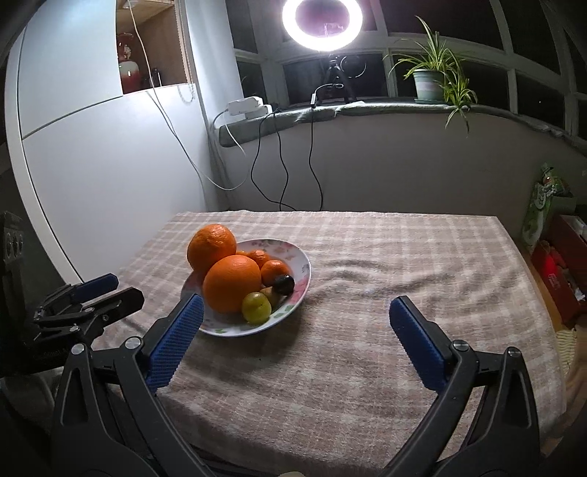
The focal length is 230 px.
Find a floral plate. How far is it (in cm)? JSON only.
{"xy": [227, 325], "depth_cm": 23.4}
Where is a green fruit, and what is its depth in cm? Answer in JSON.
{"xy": [255, 307], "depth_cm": 22.3}
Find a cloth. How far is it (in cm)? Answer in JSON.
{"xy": [325, 393], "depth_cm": 16.7}
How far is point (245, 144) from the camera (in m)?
0.698
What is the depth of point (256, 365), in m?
0.202
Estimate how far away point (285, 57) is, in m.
1.094
